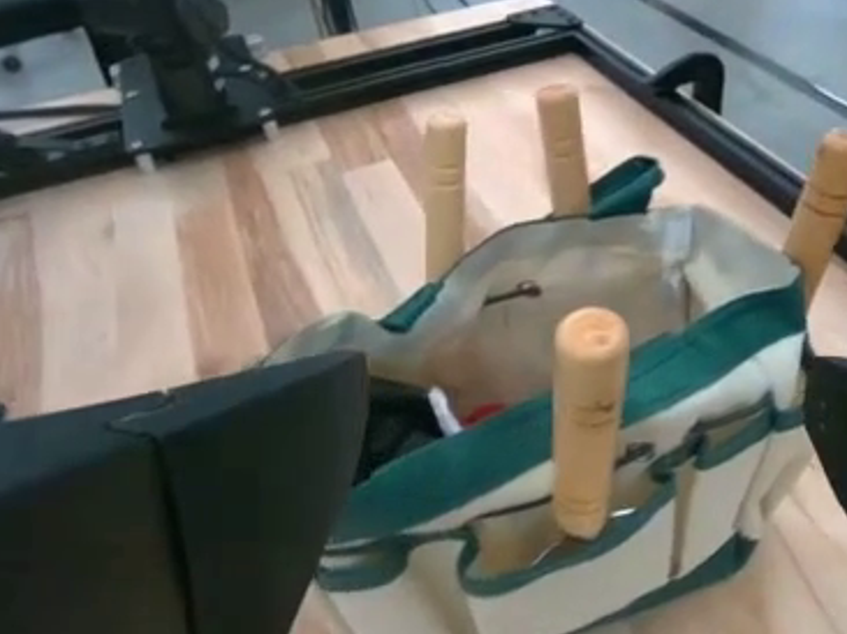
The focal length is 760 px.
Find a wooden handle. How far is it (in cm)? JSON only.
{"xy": [593, 338], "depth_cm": 16.9}
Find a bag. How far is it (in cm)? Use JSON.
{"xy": [438, 602], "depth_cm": 24.2}
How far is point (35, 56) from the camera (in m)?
2.917
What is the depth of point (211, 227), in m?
0.562
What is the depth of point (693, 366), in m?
0.253
